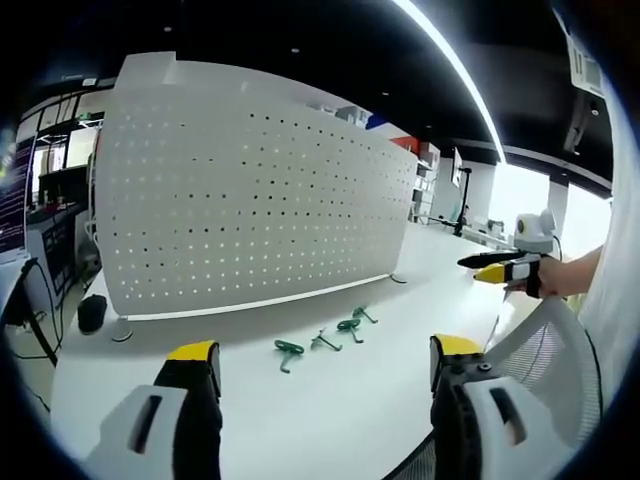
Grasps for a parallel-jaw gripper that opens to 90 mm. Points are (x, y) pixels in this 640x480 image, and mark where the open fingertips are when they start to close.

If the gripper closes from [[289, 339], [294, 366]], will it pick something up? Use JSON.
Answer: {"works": true}

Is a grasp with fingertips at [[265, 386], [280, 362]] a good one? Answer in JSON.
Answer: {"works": false, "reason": "misses"}

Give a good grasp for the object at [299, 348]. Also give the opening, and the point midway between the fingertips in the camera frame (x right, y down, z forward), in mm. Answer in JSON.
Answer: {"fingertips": [[284, 362], [292, 340]], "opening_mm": 51, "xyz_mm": [-51, 158, 281]}

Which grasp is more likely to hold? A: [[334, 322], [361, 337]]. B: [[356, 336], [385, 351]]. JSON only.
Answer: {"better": "A", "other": "misses"}

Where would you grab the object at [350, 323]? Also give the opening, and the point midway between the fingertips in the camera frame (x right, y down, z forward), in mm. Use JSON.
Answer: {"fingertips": [[345, 340], [351, 318]], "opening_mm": 68, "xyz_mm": [45, 151, 354]}

